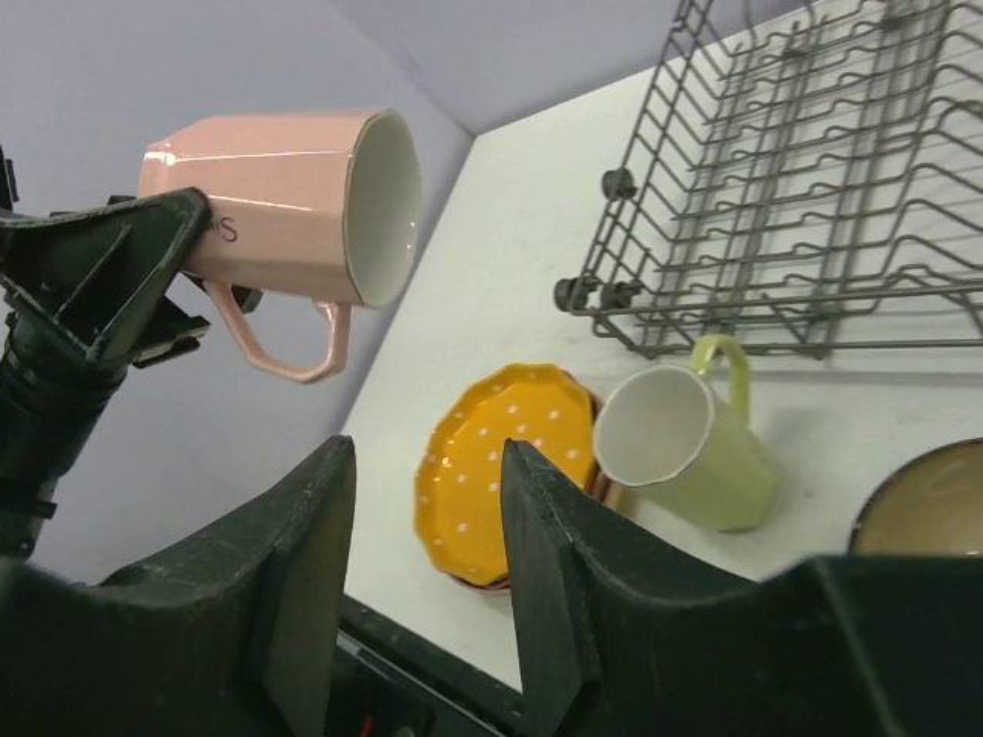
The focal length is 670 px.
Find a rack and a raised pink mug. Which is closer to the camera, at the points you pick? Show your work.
Rack: at (867, 186), depth: about 50.8 cm
Raised pink mug: at (284, 198), depth: about 26.0 cm
Compare the depths: 26.0 < 50.8
Answer: raised pink mug
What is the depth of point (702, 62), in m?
0.74
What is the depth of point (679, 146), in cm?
69.6
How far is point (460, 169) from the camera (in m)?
1.06
